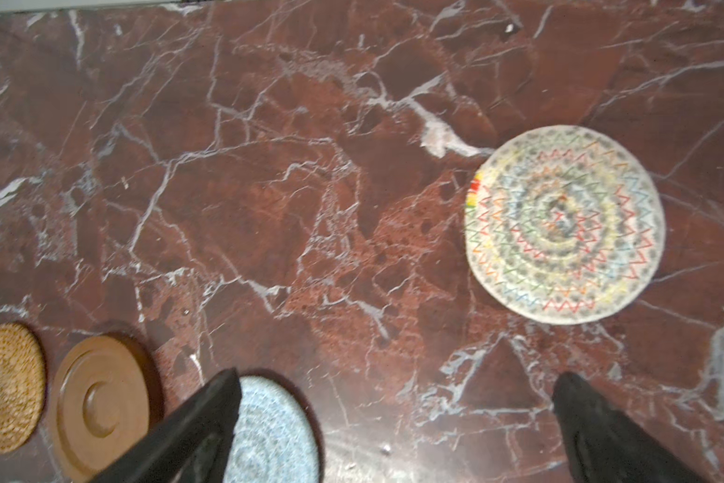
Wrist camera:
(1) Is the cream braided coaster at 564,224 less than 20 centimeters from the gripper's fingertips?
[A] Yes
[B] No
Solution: A
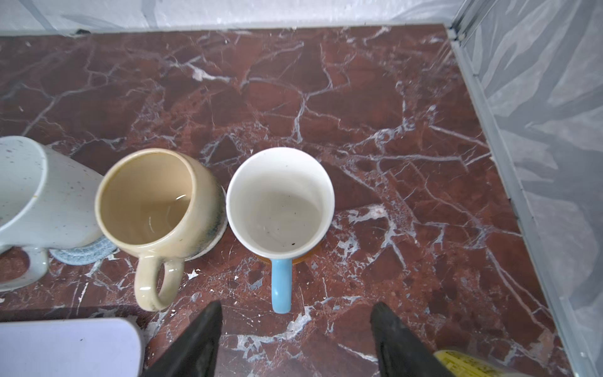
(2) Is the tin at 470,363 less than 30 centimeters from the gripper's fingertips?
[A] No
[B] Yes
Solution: B
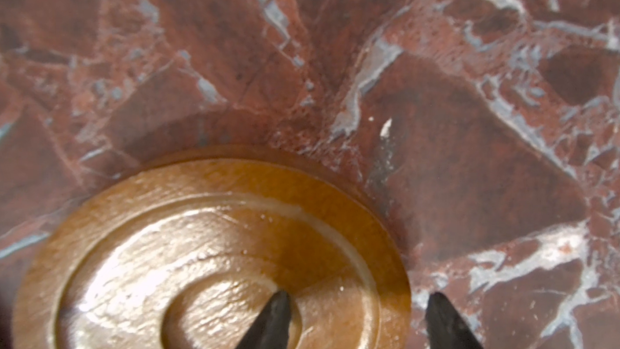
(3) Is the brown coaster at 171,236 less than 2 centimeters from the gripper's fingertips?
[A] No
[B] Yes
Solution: A
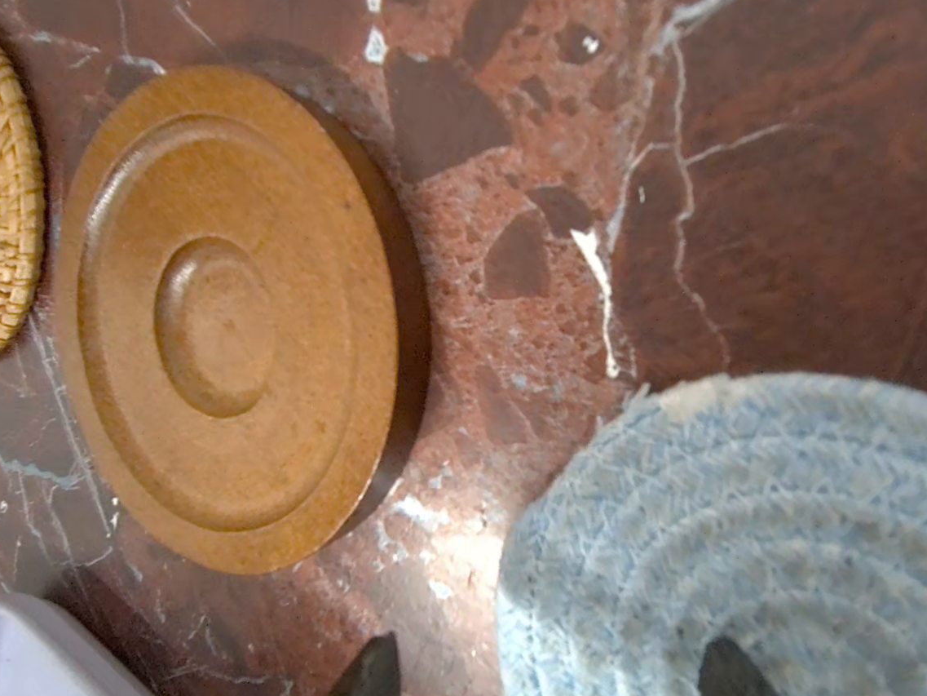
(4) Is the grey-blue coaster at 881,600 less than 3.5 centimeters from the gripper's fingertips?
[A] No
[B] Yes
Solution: A
